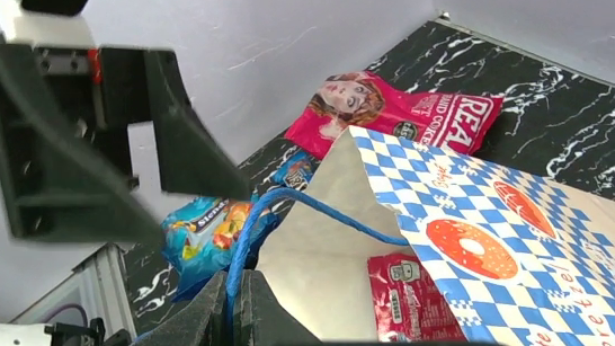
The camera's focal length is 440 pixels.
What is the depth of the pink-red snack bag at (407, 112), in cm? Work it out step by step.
Physical size ≈ 25.6 cm
Edge pixels: (301, 116), (499, 110)
Size in the image = √((499 − 301)² + (116 − 110)²) = 198 px
Distance = focal length × physical size / size in the image = 440 × 25.6 / 198 = 56.9 cm
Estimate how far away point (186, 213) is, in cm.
71.7
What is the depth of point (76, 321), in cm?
77.4
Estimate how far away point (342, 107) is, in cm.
59.5
